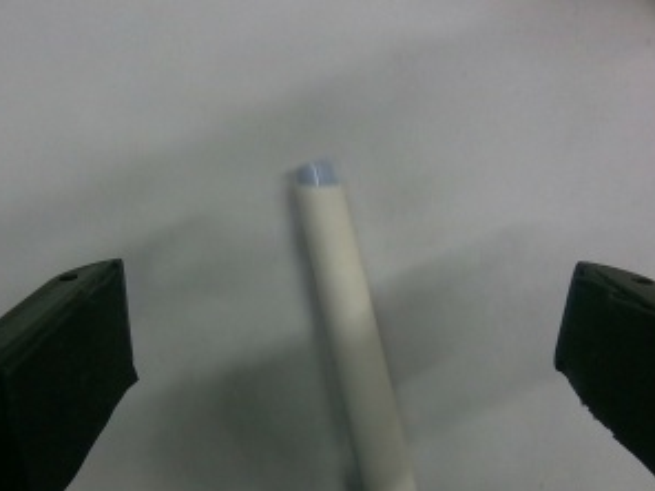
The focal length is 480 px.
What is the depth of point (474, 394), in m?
0.127
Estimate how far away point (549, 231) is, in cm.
13.3
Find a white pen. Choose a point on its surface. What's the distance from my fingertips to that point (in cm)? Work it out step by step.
Where the fingertips would meet: at (340, 298), depth ≈ 11.4 cm
White pen: at (350, 332), depth ≈ 12.9 cm
Ahead = object depth - fingertip depth = 12.9 - 11.4 = 1.5 cm
Right of the fingertips ≈ 0.4 cm
Down from the fingertips ≈ 1.0 cm
Distance = sqrt(ahead^2 + right^2 + down^2) = sqrt(1.5^2 + 0.4^2 + 1.0^2) = 1.8 cm
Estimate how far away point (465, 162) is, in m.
0.137
